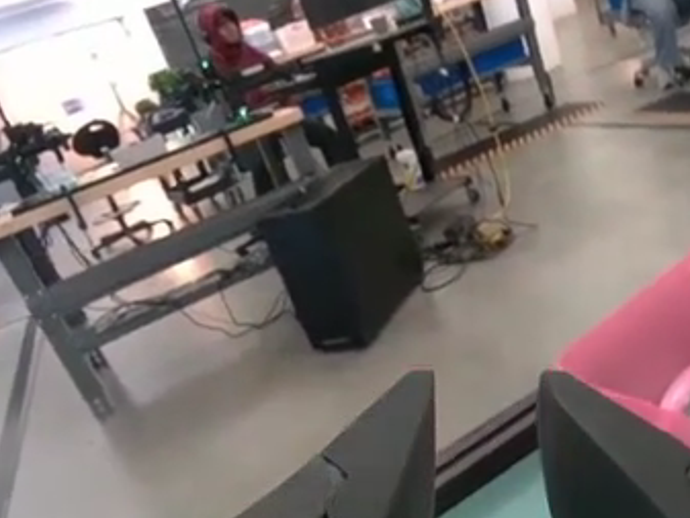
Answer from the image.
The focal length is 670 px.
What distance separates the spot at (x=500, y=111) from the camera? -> 508cm
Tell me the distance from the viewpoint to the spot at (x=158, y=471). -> 225cm
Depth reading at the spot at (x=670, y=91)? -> 426cm
